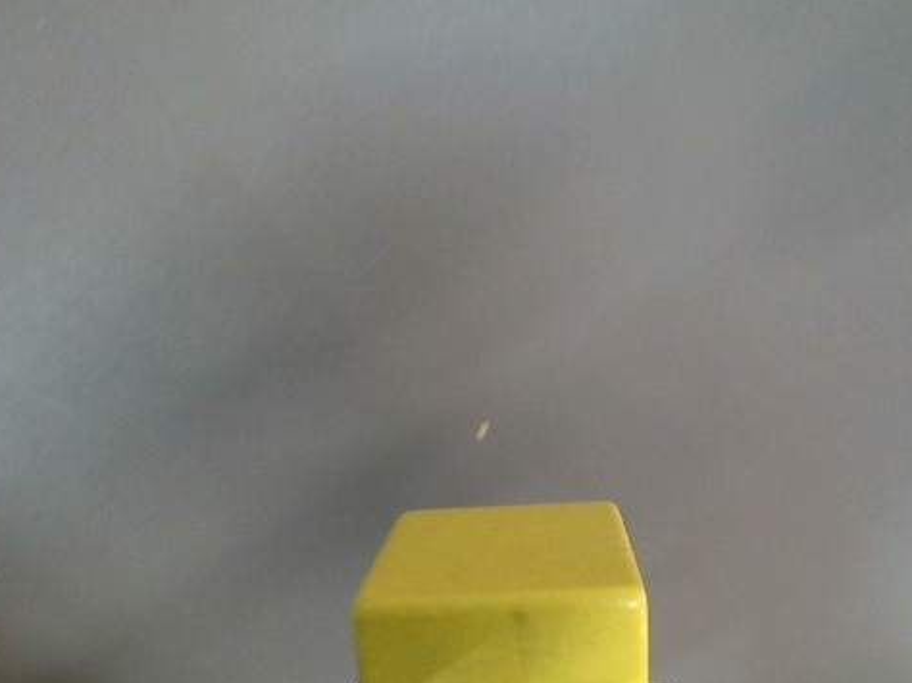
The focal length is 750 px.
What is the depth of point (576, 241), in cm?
32.3
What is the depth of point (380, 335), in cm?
33.3
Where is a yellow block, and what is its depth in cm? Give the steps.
Pixel: (503, 672)
Edge pixels: (361, 681), (648, 667)
Span in the image = √((648 - 361)² + (681 - 667)²) = 287 px
Physical span ≈ 4.8 cm
Distance from the camera = focal length × physical span / span in the image = 750 × 4.8 / 287 = 12.5 cm
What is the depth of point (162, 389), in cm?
33.4
